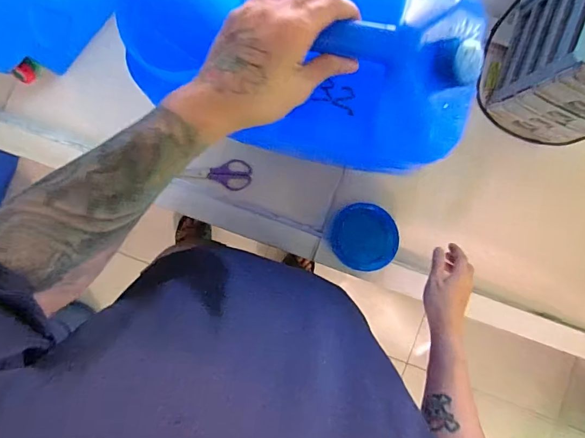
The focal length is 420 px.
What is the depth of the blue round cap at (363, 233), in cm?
76.9
